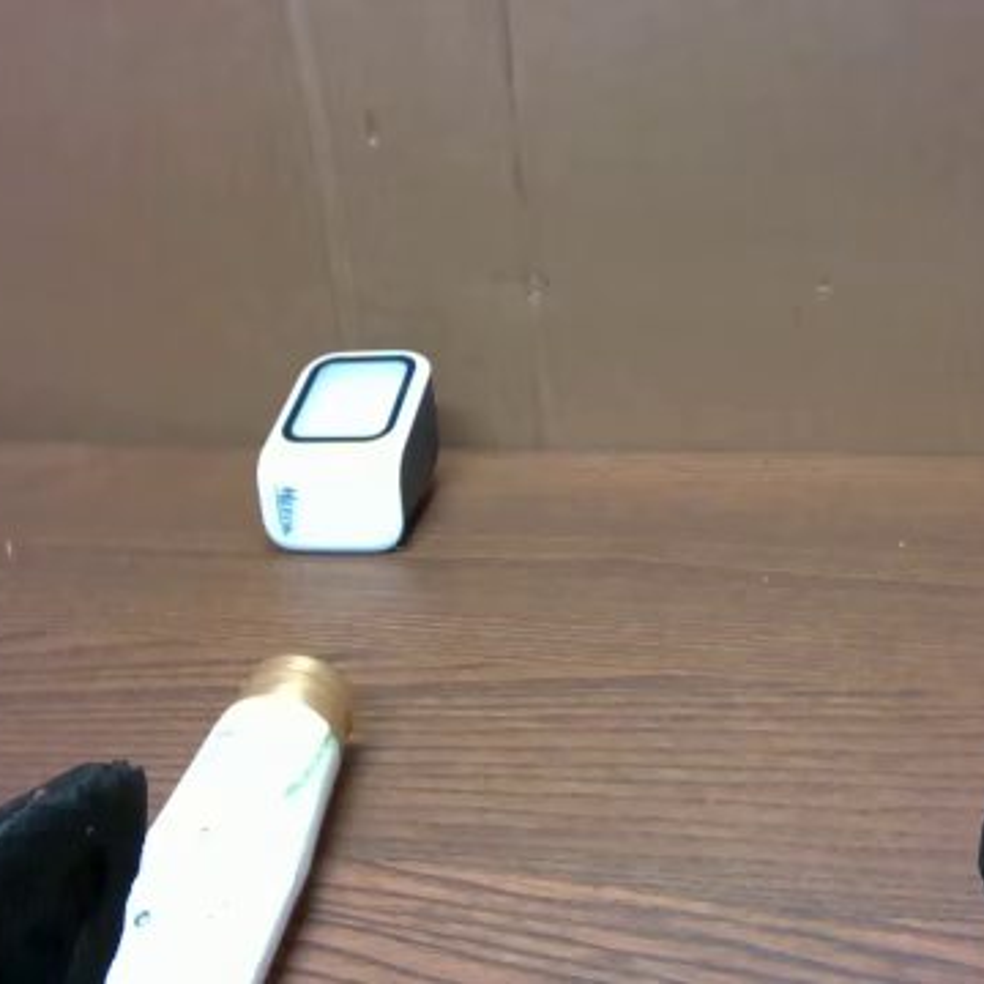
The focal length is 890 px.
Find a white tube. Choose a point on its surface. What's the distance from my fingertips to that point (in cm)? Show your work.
Where the fingertips would meet: pixel (561, 813), depth ≈ 9.5 cm
White tube: pixel (228, 851), depth ≈ 28.9 cm
Ahead = object depth − fingertip depth = 28.9 − 9.5 = 19.4 cm
Right of the fingertips ≈ -11.0 cm
Down from the fingertips ≈ 8.5 cm
Straight-line distance = √(ahead² + right² + down²) = √(19.4² + (-11.0)² + 8.5²) = 23.9 cm
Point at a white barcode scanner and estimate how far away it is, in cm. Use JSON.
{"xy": [348, 452], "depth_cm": 52.3}
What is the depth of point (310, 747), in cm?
33.1
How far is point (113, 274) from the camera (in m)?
0.69
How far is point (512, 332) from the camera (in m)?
0.64
